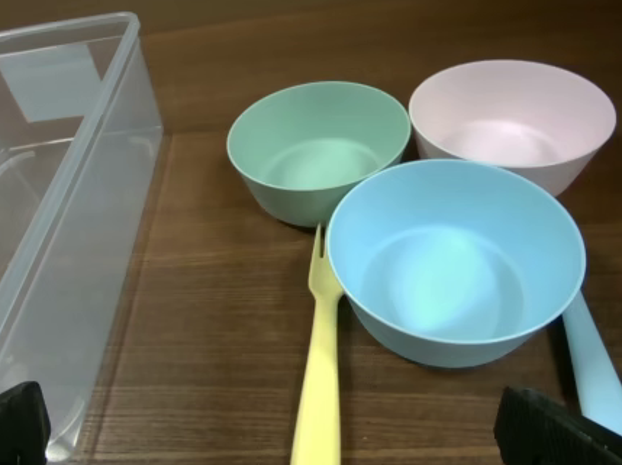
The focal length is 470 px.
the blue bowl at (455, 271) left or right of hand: Right
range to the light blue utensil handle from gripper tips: 7.3 inches
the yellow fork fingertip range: 5.6 inches
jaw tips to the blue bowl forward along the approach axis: 6.5 inches
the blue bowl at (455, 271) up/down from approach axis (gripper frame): 2.4 inches down
